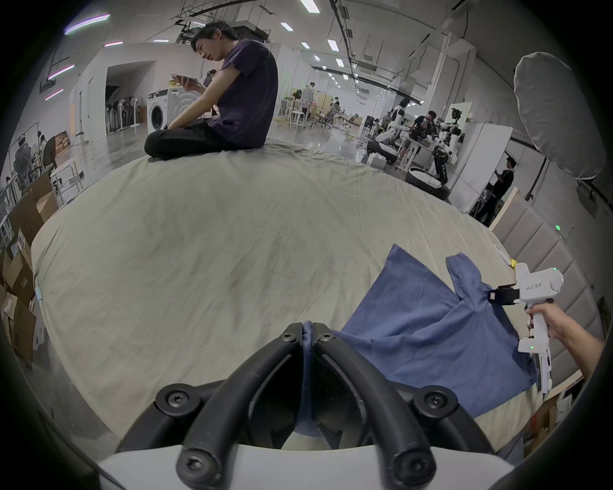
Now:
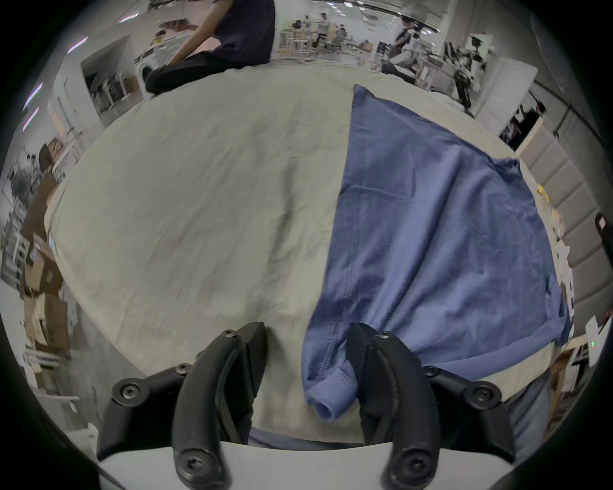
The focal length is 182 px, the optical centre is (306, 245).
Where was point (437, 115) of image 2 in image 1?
[413, 222]
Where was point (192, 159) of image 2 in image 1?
[177, 301]
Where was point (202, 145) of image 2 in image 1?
[185, 284]
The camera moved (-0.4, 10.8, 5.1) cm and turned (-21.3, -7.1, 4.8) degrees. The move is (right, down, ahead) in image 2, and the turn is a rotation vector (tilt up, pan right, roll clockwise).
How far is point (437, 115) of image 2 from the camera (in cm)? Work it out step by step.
In image 1: (413, 222)
Lens distortion: too large to triangulate
Depth by eye ≈ 34.6 cm
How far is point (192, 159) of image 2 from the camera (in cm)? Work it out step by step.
In image 1: (177, 301)
Lens distortion: too large to triangulate
Depth by eye ≈ 16.9 cm
